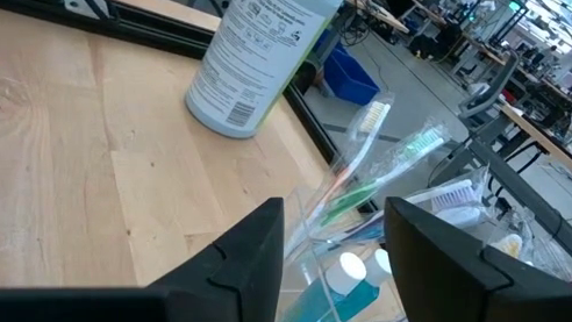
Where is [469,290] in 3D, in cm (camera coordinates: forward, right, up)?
(6.3, 3.1, -2.2)

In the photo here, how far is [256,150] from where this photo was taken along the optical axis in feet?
1.581

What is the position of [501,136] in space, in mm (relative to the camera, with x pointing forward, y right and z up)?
(2640, 1552, 175)

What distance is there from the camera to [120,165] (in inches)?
13.79

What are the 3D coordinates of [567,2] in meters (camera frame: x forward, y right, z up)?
(4.463, 3.512, 1.968)

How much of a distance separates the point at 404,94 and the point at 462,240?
433.6cm

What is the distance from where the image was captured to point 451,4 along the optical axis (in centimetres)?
517.0

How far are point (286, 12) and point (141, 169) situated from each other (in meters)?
0.209

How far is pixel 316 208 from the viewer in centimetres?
33.0

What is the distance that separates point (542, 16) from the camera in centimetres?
468.4

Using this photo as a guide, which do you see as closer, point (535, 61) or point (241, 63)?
point (241, 63)

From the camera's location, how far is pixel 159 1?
2.073 ft

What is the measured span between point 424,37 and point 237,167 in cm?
565.4

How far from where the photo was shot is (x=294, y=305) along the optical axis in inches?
11.77

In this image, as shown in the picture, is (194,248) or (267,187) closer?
(194,248)

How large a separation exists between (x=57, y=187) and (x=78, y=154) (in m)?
0.043

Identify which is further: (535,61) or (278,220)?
(535,61)

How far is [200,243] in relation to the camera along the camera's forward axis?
33.6cm

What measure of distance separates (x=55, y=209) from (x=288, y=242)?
0.596ft

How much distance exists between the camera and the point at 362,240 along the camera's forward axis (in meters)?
0.313

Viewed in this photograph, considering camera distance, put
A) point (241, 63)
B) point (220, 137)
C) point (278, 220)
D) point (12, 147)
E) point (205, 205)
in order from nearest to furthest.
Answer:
point (278, 220) → point (12, 147) → point (205, 205) → point (241, 63) → point (220, 137)

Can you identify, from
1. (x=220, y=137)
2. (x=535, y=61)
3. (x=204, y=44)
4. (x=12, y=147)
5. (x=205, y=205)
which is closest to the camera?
(x=12, y=147)

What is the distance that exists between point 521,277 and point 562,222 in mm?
2586
